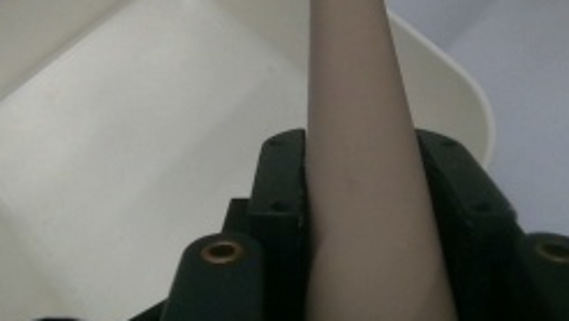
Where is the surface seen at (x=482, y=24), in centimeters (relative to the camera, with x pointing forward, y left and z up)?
(29.9, -12.1, 8.4)

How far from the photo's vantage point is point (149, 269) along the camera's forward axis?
26.8 cm

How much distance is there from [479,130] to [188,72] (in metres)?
0.193

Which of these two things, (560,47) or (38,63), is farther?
(38,63)

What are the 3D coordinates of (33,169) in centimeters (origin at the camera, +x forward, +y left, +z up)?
(30.3, 14.9, -0.5)

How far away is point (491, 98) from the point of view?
0.278 meters

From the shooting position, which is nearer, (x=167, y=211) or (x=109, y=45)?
(x=167, y=211)

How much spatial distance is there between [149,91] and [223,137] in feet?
0.197

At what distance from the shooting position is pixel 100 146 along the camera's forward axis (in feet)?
0.991

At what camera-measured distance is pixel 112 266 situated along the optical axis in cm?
27.2

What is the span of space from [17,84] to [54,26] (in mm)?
45

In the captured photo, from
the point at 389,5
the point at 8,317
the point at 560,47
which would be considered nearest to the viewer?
the point at 8,317

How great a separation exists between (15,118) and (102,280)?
126 millimetres

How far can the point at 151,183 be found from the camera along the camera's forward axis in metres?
0.287

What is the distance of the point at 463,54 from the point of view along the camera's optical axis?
29.2 centimetres

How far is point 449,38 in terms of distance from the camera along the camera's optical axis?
0.978 ft

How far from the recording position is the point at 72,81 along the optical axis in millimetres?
324

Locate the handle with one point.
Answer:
(368, 167)
